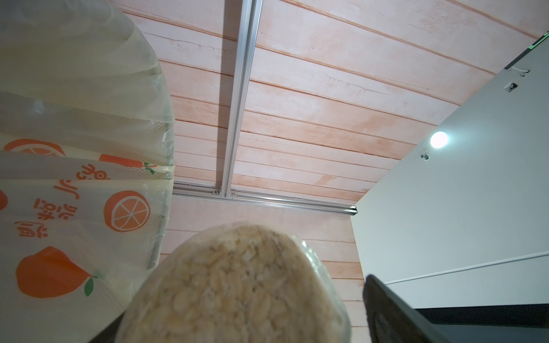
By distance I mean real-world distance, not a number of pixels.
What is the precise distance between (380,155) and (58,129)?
726mm

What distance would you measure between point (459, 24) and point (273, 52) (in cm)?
34.6

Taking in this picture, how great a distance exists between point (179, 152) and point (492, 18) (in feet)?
2.440

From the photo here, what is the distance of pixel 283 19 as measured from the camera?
13.31 inches

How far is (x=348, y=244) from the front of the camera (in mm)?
789

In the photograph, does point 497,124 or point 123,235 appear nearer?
point 123,235

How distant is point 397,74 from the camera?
1.399ft

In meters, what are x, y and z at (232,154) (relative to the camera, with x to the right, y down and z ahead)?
(-0.102, -0.054, 0.528)

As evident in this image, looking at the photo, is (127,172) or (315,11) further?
(315,11)

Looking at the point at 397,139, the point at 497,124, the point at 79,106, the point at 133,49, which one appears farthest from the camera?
the point at 497,124

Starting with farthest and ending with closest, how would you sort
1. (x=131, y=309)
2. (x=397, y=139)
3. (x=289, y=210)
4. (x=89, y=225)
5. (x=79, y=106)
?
(x=289, y=210), (x=397, y=139), (x=89, y=225), (x=79, y=106), (x=131, y=309)

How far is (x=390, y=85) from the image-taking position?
0.447m

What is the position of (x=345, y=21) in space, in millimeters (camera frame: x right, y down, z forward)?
(136, -260, 344)

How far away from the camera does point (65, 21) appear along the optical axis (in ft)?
0.327

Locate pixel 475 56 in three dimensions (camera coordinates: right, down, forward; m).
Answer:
(0.431, -0.234, 0.402)

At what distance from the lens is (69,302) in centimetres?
19.1

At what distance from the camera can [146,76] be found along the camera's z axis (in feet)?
0.592

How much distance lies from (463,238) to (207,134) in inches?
72.06

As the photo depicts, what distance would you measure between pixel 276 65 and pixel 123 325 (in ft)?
1.414

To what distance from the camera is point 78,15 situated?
0.097m

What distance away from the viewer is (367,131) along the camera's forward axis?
1.805 ft

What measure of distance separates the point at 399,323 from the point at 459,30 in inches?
20.86

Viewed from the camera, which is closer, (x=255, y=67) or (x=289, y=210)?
(x=255, y=67)
